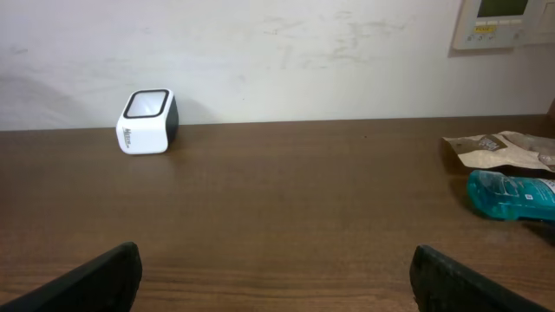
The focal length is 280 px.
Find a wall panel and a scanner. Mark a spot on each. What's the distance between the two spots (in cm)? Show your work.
Wall panel: pixel (503, 22), depth ≈ 51.6 cm
Scanner: pixel (146, 122), depth ≈ 50.0 cm
Offset across the image ≈ 67.9 cm
Depth offset = 51.6 - 50.0 = 1.6 cm
Distance = √(offset across the image² + depth offset²) = √(67.9² + 1.6²) = 67.9 cm
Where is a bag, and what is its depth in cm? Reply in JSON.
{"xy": [499, 150], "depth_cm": 40.6}
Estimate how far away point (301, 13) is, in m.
0.526
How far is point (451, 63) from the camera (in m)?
0.564
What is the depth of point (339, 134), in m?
0.560
